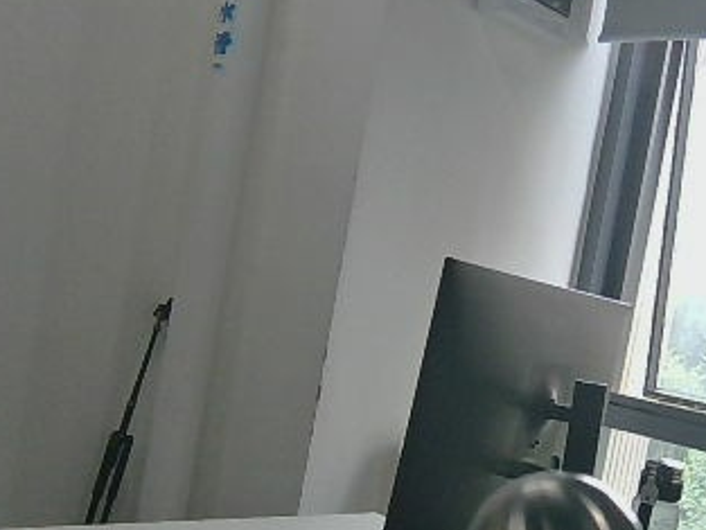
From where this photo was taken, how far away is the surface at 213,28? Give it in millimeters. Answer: about 3050mm
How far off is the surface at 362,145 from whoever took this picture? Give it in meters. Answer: about 2.541m
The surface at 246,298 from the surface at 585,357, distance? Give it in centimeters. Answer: about 145.7cm
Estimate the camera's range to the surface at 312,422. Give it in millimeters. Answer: about 2539mm
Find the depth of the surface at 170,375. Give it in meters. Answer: about 2.794m
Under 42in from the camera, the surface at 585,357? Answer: no
